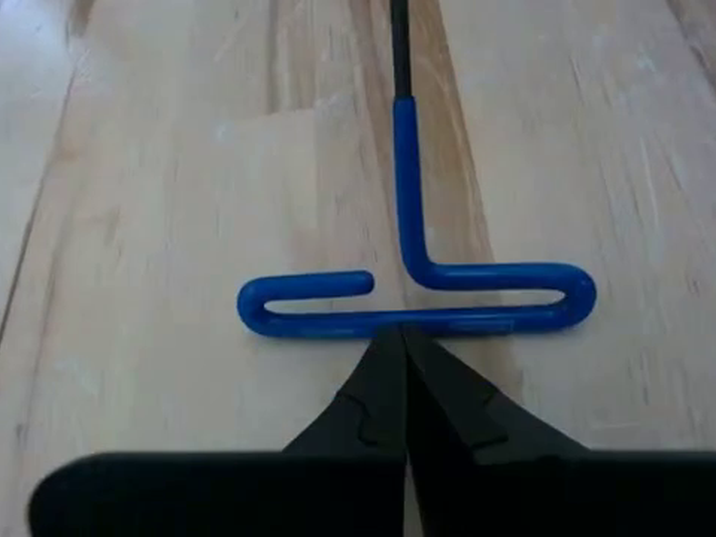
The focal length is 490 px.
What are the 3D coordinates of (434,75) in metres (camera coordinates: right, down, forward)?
(0.018, -0.045, 0.112)

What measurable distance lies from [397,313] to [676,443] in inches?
1.98

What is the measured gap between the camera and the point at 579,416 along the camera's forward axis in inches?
3.18

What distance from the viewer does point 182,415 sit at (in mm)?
89

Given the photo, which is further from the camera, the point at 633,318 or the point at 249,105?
the point at 249,105

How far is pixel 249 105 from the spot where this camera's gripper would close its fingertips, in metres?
0.069

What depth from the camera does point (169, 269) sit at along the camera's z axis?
101mm

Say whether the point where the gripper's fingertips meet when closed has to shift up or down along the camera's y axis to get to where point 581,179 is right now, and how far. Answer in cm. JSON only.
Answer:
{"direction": "up", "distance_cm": 3.7}

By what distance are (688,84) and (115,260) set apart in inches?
5.06

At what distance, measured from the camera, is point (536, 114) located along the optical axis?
105mm

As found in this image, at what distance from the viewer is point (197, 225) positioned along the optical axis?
10.4 centimetres

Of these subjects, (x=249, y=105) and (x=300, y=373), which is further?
(x=249, y=105)

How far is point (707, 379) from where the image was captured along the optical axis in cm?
8.0

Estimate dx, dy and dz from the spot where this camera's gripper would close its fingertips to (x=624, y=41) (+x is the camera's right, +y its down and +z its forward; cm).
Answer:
(4.9, -7.1, 0.0)

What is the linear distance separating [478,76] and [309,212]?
50mm

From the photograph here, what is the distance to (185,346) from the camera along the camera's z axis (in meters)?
0.094

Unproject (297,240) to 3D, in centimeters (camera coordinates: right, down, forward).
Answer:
(-1.2, -0.6, 10.0)

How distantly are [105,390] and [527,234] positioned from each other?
87 mm

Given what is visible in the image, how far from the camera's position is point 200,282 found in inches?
3.90

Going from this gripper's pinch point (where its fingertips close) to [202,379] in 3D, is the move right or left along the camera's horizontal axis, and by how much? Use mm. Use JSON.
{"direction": "left", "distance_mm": 41}

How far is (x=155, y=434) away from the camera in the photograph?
88 mm

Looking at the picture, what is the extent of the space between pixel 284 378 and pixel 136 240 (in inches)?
1.81

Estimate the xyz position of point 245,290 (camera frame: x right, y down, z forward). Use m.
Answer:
(-0.021, 0.004, 0.090)
